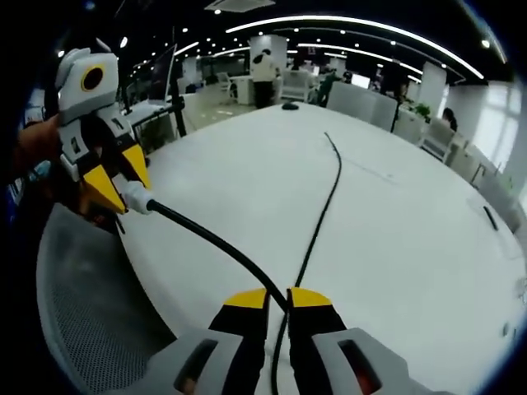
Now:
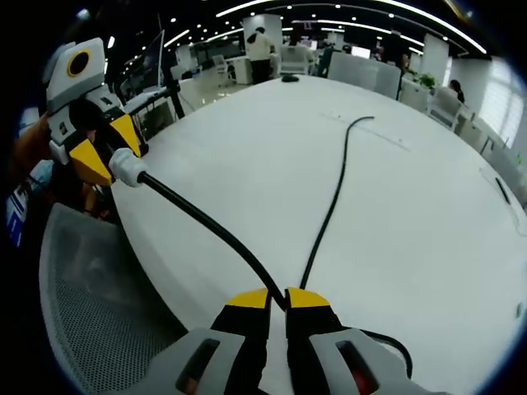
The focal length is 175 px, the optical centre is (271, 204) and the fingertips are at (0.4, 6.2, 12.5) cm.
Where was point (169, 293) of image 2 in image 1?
[161, 303]
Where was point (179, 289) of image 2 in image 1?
[171, 299]
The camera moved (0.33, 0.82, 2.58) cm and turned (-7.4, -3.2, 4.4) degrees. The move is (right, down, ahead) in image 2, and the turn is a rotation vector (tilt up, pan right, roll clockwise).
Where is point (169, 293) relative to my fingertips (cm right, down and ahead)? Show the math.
Same point in image 1: (161, 303)
Lens distortion: too large to triangulate
Estimated depth ≈ 18.5 cm
Right of the camera ≈ -13.9 cm
Down from the camera ≈ 12.1 cm
From the fingertips = (right, down, depth) - fingertips = (-13.9, 12.1, 18.5) - (0.4, 6.2, 12.5) = (-14.3, 5.9, 6.0) cm
Between the fingers? no
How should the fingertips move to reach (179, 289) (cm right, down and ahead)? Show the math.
Same point in image 1: (171, 299)
Lens distortion: too large to triangulate
Estimated depth ≈ 19.0 cm
Right of the camera ≈ -12.2 cm
Down from the camera ≈ 11.3 cm
From the fingertips = (right, down, depth) - fingertips = (-12.2, 11.3, 19.0) - (0.4, 6.2, 12.5) = (-12.6, 5.1, 6.5) cm
Between the fingers? no
